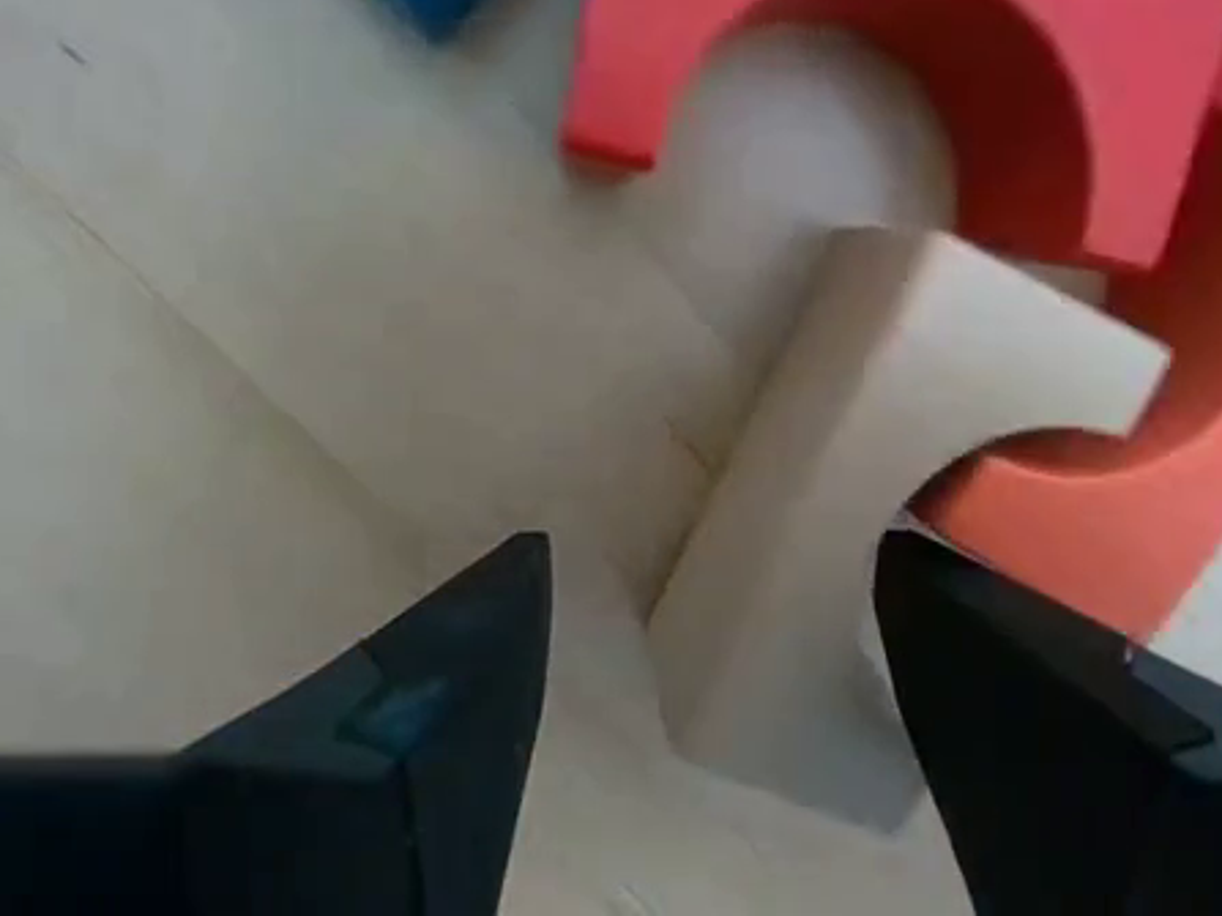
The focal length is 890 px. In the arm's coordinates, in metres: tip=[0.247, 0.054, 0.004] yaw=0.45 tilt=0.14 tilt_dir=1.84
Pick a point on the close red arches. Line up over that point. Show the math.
Close red arches: at (1083, 179)
Where the gripper would land: (727, 572)
Offset right in the image: about 0.032 m
Offset up in the image: about 0.046 m
Image right, in the arm's axes = (cos(yaw), sin(yaw)) = (cos(0.45), sin(0.45)) = (0.900, 0.435)
Image up, in the arm's axes = (-sin(yaw), cos(yaw)) = (-0.435, 0.900)
Move = offset right * image right + offset up * image up = 0.032 * (0.900, 0.435) + 0.046 * (-0.435, 0.900) = (0.009, 0.055) m
New position = tip + move = (0.247, 0.054) + (0.009, 0.055) = (0.256, 0.109) m
Length of the move = sqrt(0.009^2 + 0.055^2) = 0.056 m
Lined up already (within 0.02 m)? 0.056 >= 0.02, so no
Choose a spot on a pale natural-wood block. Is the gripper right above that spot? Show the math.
Pale natural-wood block: at (867, 479)
Where the gripper would land: (727, 572)
Offset right in the image: about 0.012 m
Offset up in the image: about 0.016 m
Image right, in the arm's axes = (cos(yaw), sin(yaw)) = (cos(0.45), sin(0.45)) = (0.900, 0.435)
Image up, in the arm's axes = (-sin(yaw), cos(yaw)) = (-0.435, 0.900)
Move = offset right * image right + offset up * image up = 0.012 * (0.900, 0.435) + 0.016 * (-0.435, 0.900) = (0.004, 0.020) m
New position = tip + move = (0.247, 0.054) + (0.004, 0.020) = (0.251, 0.074) m
Length of the move = sqrt(0.004^2 + 0.020^2) = 0.02040 m
Lined up (within 0.02 m)? 0.02040 >= 0.02, so no
